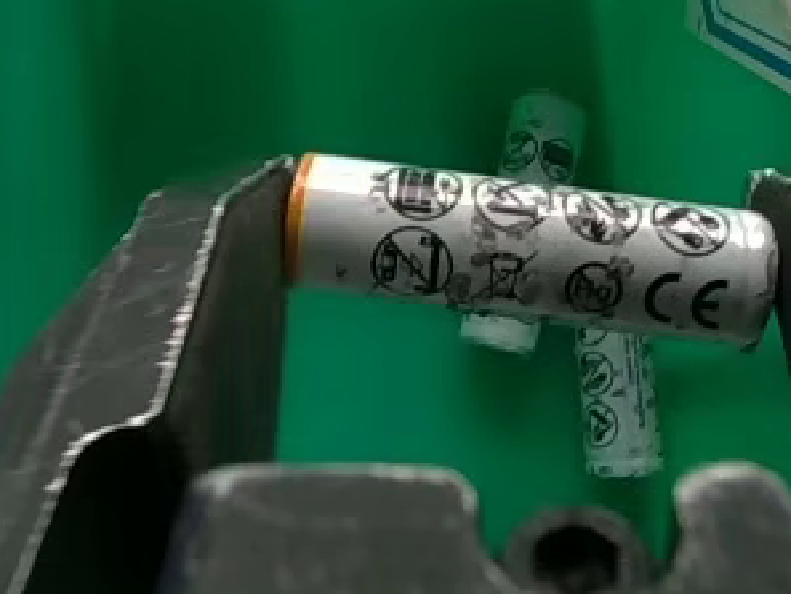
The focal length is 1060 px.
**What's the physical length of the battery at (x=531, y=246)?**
Roughly 48 mm.

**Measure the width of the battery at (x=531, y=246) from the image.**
Close to 13 mm.

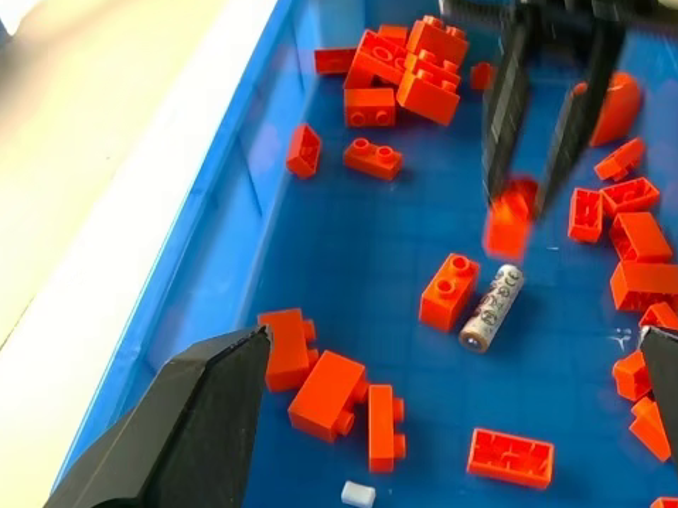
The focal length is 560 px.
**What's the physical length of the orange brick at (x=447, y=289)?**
Roughly 35 mm.

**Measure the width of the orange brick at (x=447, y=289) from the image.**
Close to 19 mm.

